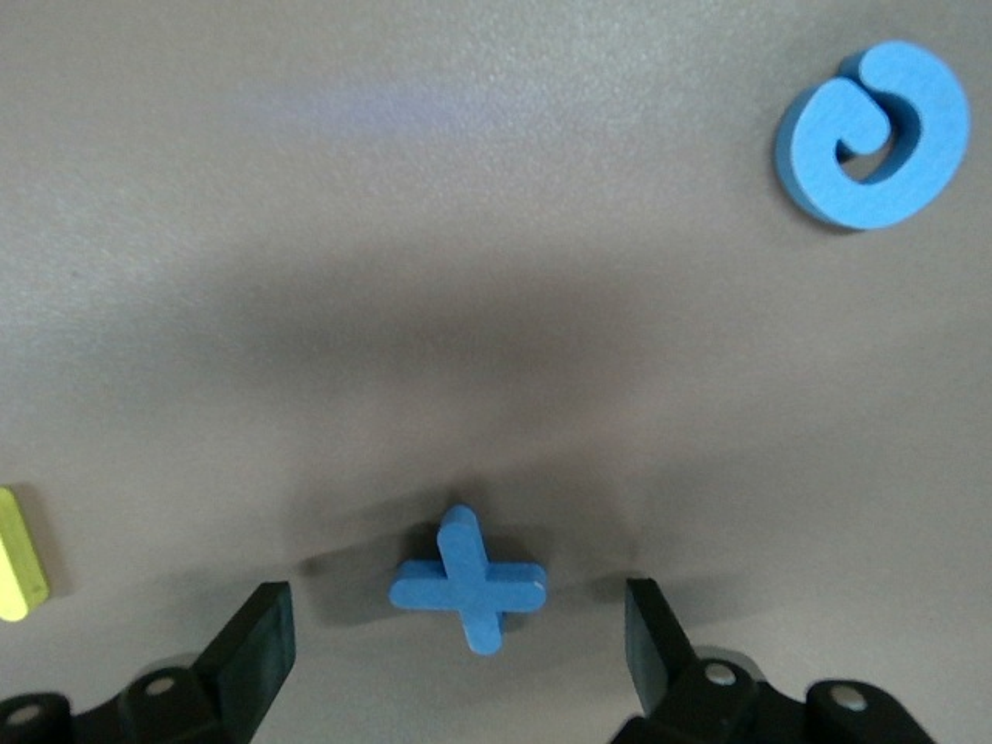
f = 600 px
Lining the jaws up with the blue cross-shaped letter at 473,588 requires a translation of 0.4 cm to the right and 1.2 cm up.
